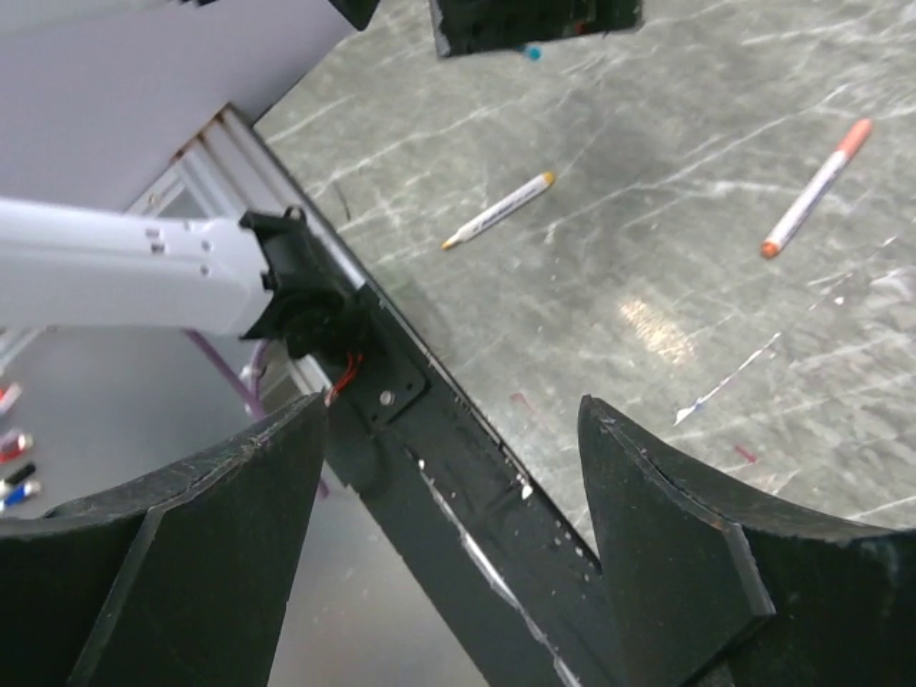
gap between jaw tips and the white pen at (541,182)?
About 36.8 cm
